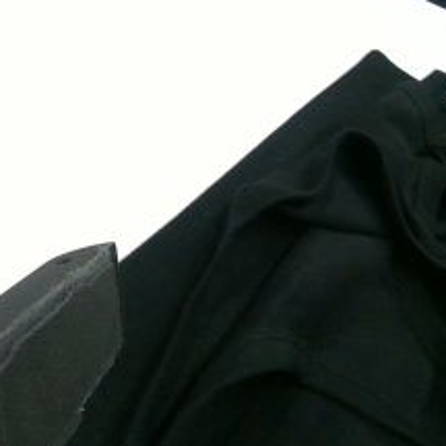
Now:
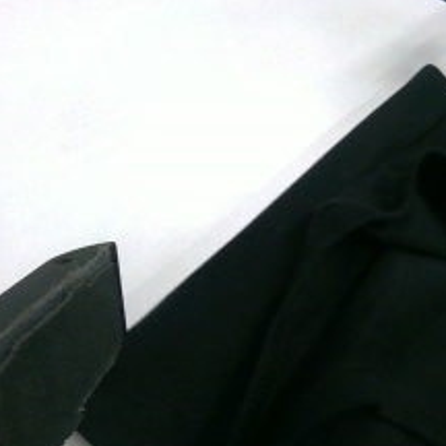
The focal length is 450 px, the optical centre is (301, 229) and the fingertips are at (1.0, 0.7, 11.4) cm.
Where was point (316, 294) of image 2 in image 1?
[238, 272]
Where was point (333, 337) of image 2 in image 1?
[250, 311]
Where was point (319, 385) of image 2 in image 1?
[231, 355]
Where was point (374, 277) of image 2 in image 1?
[294, 254]
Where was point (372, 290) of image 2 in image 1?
[290, 266]
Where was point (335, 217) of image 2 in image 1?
[249, 199]
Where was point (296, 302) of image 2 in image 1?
[216, 281]
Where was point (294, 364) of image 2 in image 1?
[213, 338]
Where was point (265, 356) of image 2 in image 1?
[180, 330]
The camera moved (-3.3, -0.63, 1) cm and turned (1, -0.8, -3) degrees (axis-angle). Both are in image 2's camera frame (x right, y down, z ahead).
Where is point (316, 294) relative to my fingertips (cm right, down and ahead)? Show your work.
In image 1: (238, 272)
Lens distortion: small
Corrected for the turn = (238, 272) rotated by (-1, 0.8, 3) degrees = (242, 277)
Parallax in x = 242 − 316 = -74 px
Pixels from centre = 242 − 301 = -59 px
Depth = (focal length × move right − pixels from centre × move ahead) ÷ parallax = (450 × (-3.3) − (-59) × 1) ÷ (-74) = (-1485 − (-59)) ÷ (-74) = -1426 ÷ (-74) = 19.3 cm
Right of the camera = (x − centre x) × depth ÷ focal length = (316 − 301) × 19.3 ÷ 450 = 0.6 cm
Down from the camera = (y − centre y) × depth ÷ focal length = (294 − 229) × 19.3 ÷ 450 = 2.8 cm
Offset = (right, down, depth) − fingertips = (0.6, 2.8, 19.3) − (1.0, 0.7, 11.4) = (-0.4, 2.1, 7.9) cm
Is that point where the fingertips would close? no
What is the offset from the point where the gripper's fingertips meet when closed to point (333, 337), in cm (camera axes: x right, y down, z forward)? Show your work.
In image 1: (250, 311)
Lens distortion: small
Corrected for the turn = (250, 311) rotated by (-1, 0.8, 3) degrees = (252, 316)
Parallax in x = 252 − 333 = -81 px
Pixels from centre = 252 − 301 = -49 px
Depth = (focal length × move right − pixels from centre × move ahead) ÷ parallax = (450 × (-3.3) − (-49) × 1) ÷ (-81) = (-1485 − (-49)) ÷ (-81) = -1436 ÷ (-81) = 17.7 cm
Right of the camera = (x − centre x) × depth ÷ focal length = (333 − 301) × 17.7 ÷ 450 = 1.3 cm
Down from the camera = (y − centre y) × depth ÷ focal length = (337 − 229) × 17.7 ÷ 450 = 4.2 cm
Offset = (right, down, depth) − fingertips = (1.3, 4.2, 17.7) − (1.0, 0.7, 11.4) = (0.3, 3.5, 6.3) cm
Is that point where the fingertips would close? no
